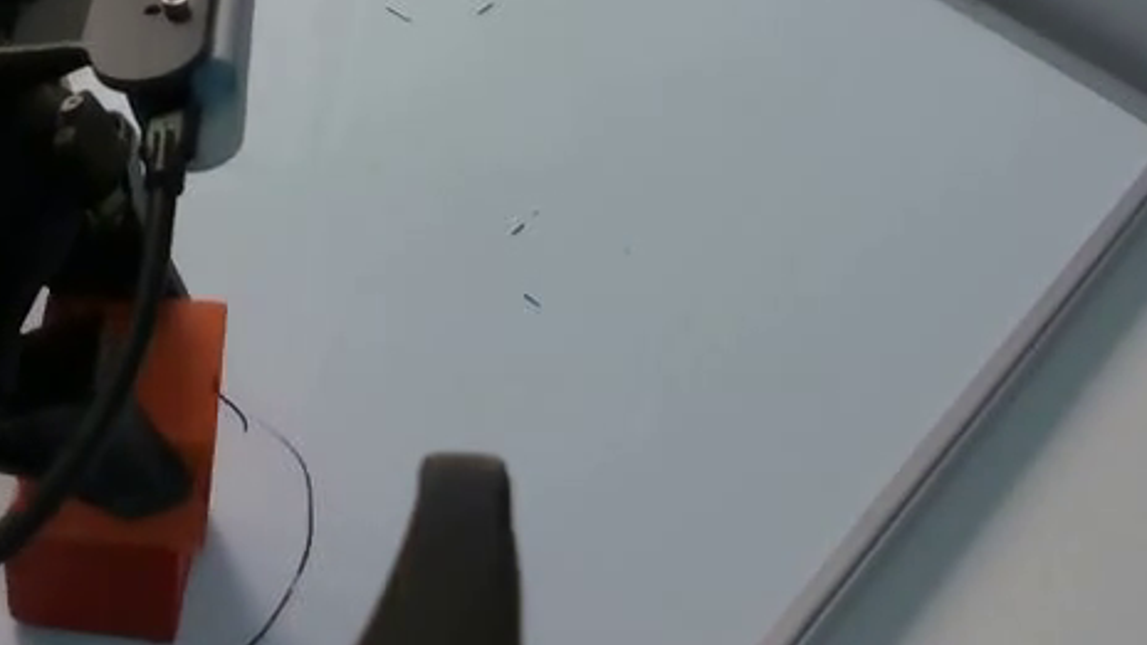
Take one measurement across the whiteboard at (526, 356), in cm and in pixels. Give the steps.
Actual span ≈ 27.8 cm
Edge pixels: (209, 176), (869, 551)
Span in the image = sqrt((869 - 209)^2 + (551 - 176)^2) = 759 px
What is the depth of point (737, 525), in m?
0.516
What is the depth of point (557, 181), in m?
0.621
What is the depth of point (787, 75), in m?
0.691
